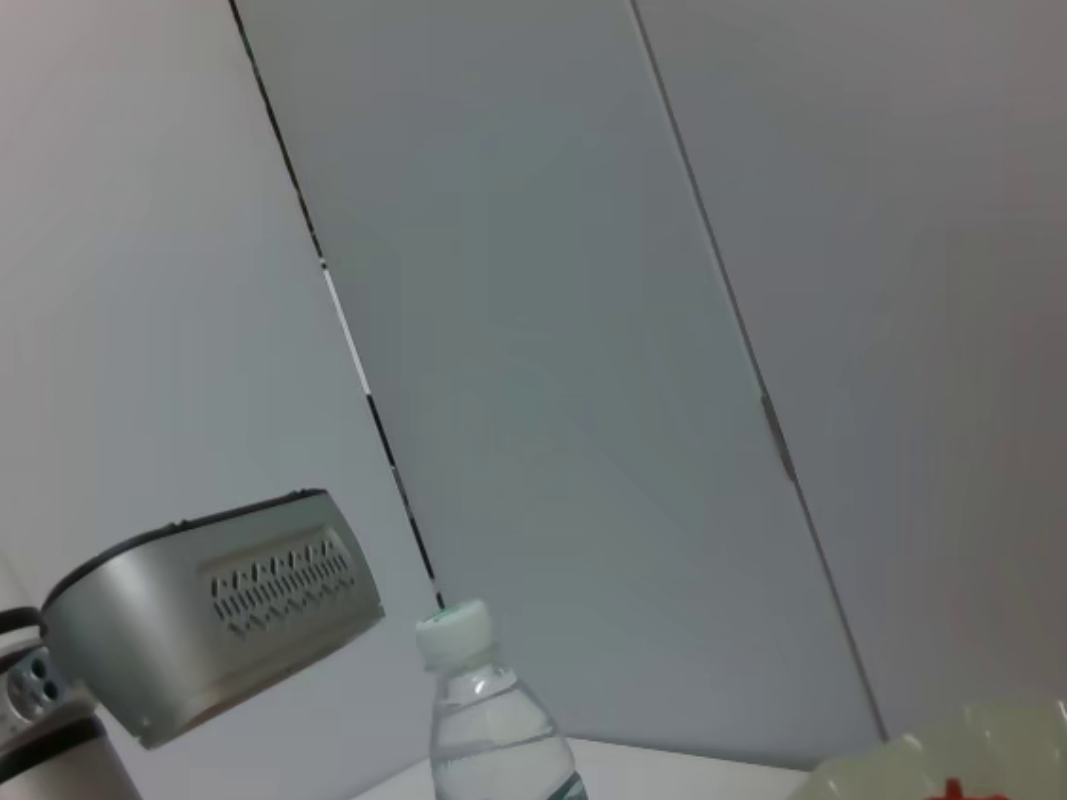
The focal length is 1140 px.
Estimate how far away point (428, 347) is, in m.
0.840
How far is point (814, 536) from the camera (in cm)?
59.5
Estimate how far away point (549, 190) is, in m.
0.679
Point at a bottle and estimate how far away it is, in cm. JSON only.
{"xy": [509, 787], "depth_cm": 45.4}
